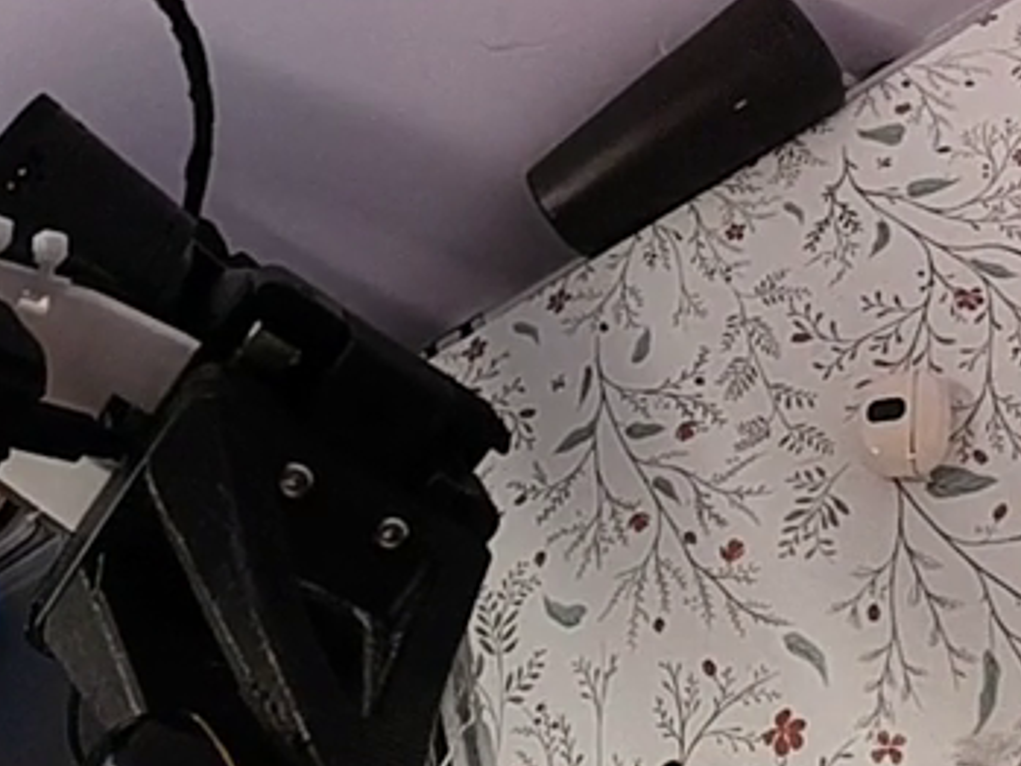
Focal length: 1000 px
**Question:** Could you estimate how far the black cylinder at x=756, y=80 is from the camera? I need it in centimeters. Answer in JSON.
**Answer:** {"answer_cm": 58.3}

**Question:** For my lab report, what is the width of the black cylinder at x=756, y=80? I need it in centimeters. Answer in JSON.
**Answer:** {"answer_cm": 8.3}

